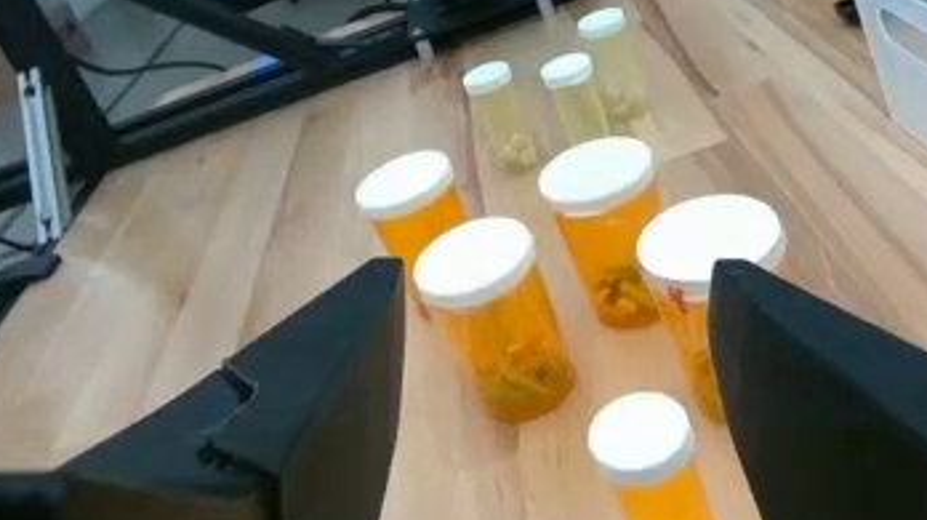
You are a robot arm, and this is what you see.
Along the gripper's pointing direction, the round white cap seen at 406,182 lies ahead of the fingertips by 25.8 centimetres.
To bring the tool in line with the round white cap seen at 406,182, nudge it left.
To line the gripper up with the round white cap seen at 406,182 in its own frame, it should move 4.9 centimetres left and 9.5 centimetres down.
